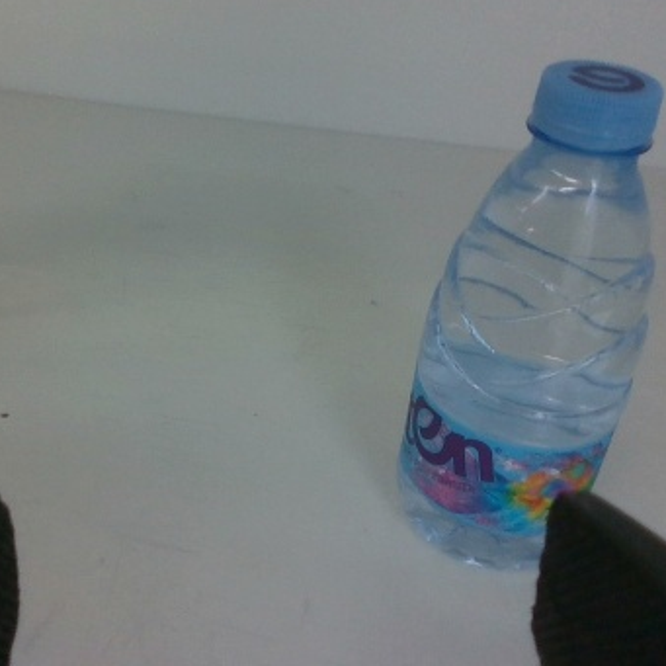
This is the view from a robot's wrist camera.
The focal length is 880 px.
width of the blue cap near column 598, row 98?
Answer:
28 millimeters.
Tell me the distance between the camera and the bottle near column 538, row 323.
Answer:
241 millimeters.
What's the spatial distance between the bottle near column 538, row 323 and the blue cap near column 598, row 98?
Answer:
62 millimeters.
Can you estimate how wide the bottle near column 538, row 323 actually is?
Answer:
60 millimeters.
